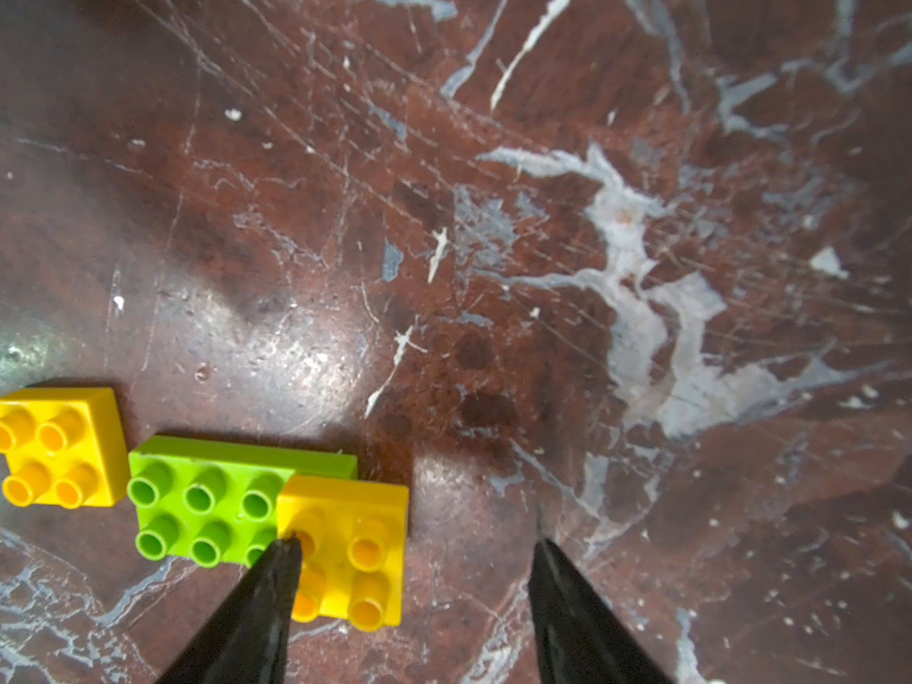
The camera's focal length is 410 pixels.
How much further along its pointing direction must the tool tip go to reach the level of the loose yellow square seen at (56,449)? Roughly 2.2 cm.
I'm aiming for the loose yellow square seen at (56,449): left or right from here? Left.
